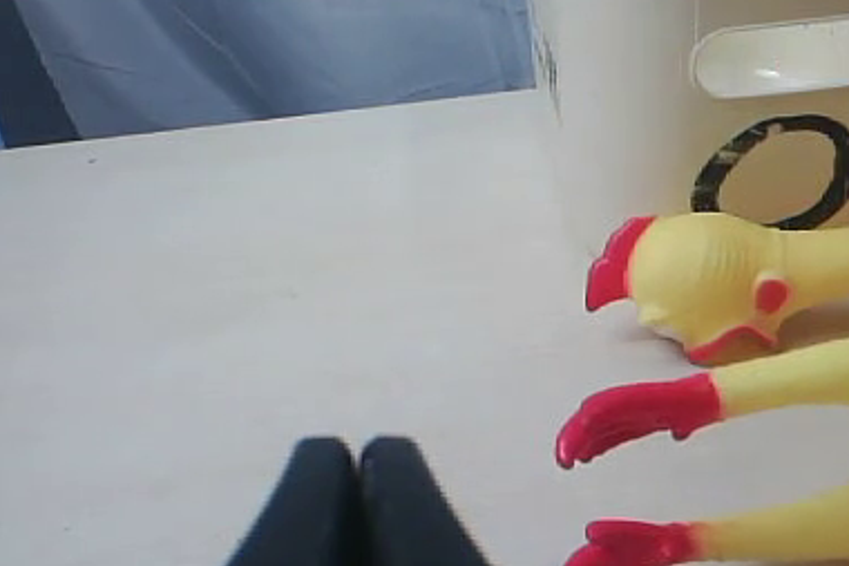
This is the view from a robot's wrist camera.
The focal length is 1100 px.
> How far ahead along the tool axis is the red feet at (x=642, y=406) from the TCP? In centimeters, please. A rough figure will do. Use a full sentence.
To be level with the red feet at (x=642, y=406), the gripper must still advance 16 centimeters.
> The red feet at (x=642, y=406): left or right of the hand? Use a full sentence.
To line up with the red feet at (x=642, y=406), the gripper must shift right.
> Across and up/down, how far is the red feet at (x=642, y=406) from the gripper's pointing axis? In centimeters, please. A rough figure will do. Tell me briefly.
Go 8 centimeters to the right and 8 centimeters down.
